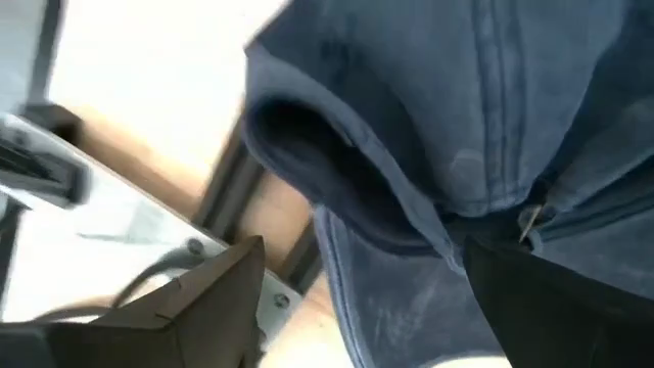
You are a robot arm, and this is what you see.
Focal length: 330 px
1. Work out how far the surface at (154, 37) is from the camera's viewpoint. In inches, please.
6.3 in
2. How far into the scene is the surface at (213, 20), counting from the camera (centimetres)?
15.2 cm
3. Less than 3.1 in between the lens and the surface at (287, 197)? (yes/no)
no
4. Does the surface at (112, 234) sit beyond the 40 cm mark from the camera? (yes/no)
no
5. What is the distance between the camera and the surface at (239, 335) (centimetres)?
8.6 cm
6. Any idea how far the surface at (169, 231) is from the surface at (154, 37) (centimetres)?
9.9 cm
